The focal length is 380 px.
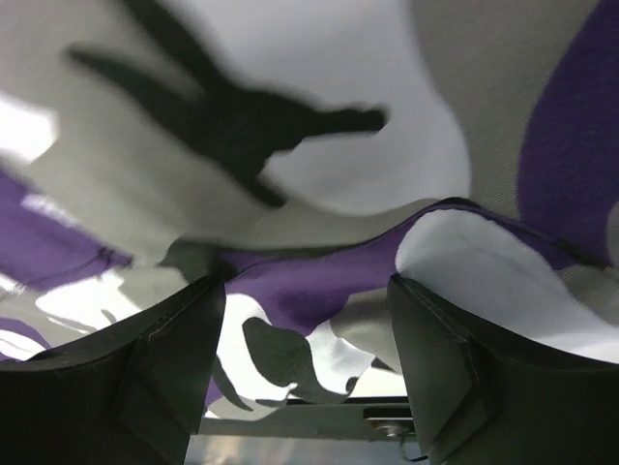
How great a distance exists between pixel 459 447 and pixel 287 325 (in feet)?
0.28

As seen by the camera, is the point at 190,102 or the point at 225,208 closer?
the point at 190,102

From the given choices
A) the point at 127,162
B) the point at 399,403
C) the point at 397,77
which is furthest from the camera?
the point at 399,403

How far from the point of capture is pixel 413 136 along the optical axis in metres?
0.09

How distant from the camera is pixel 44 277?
155mm

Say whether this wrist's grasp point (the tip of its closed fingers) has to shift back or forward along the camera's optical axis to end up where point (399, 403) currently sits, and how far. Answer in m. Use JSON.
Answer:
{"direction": "forward", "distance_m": 0.178}

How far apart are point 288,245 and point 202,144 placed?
4.1 centimetres

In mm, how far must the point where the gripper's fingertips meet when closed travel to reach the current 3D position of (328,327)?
24

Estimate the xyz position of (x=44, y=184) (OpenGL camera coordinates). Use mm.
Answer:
(-77, 14, -110)

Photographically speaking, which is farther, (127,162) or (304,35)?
(127,162)

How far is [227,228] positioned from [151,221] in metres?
0.02

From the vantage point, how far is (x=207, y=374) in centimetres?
12.4

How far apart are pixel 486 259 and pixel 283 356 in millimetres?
101

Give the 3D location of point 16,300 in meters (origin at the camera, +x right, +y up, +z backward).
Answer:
(-0.139, -0.033, -0.180)

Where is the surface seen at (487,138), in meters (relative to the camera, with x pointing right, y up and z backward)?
(0.040, 0.020, -0.083)

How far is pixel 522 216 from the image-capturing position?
0.311 feet

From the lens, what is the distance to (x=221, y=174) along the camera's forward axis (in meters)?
0.10

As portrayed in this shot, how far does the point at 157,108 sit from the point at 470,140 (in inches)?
2.80

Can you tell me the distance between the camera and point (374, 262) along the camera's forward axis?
0.393 ft

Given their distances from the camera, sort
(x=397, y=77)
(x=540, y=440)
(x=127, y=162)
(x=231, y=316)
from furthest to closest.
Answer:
(x=231, y=316), (x=127, y=162), (x=397, y=77), (x=540, y=440)

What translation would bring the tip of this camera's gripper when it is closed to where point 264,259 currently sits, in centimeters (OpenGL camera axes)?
(-1.1, 1.0, 2.4)

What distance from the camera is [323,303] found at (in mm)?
142

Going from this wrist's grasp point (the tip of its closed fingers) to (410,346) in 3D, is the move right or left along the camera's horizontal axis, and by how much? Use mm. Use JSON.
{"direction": "right", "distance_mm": 35}

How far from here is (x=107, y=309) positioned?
17.4 cm

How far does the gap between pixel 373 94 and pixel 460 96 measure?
0.02 metres

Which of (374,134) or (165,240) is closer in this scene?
(374,134)

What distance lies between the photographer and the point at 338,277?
0.13 m
